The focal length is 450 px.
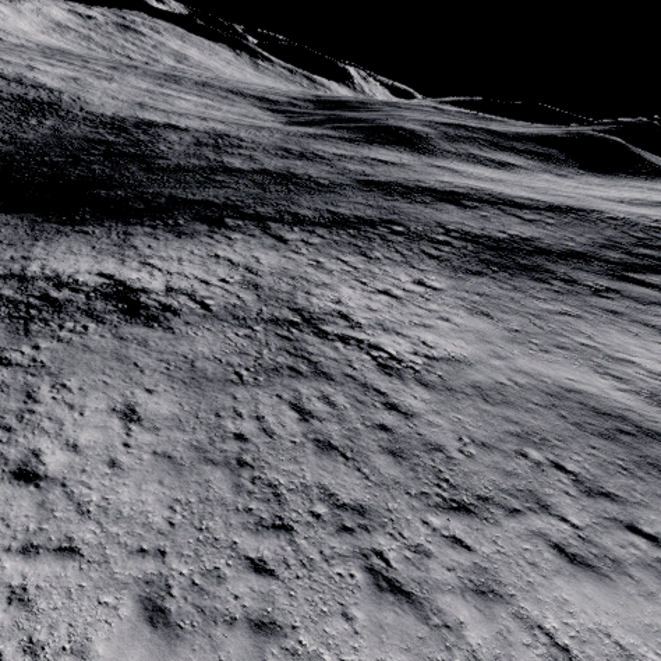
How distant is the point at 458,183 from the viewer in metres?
55.5

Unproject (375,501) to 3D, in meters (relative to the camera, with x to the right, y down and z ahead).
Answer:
(1.03, 3.95, 10.06)

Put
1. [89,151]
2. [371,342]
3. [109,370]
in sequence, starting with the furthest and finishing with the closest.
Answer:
[89,151], [371,342], [109,370]

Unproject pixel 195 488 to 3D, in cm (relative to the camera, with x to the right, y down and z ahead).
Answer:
(-309, 363, 973)

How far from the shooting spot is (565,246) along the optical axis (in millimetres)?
35293

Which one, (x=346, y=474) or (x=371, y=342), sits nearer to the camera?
(x=346, y=474)

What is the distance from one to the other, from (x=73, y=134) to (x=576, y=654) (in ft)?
229

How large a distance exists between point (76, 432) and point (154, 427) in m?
1.97

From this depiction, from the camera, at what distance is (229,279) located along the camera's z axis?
23.8m

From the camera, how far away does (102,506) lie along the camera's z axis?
891cm

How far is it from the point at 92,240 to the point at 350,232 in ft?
60.0

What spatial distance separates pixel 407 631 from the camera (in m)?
7.27

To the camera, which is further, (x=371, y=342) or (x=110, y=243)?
(x=110, y=243)

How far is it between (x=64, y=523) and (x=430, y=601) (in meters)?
7.29

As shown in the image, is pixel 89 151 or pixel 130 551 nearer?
pixel 130 551

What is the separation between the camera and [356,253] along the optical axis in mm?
30151

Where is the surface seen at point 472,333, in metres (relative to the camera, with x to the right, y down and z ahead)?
(6.15, 0.23, 20.12)

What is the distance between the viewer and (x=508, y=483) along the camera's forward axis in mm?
11235

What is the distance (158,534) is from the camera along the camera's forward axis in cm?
842

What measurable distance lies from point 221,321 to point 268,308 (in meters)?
2.54

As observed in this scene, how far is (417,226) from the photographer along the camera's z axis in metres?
37.4

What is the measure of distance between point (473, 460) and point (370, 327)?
877 cm

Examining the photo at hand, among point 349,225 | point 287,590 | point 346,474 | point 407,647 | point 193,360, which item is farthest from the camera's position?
point 349,225
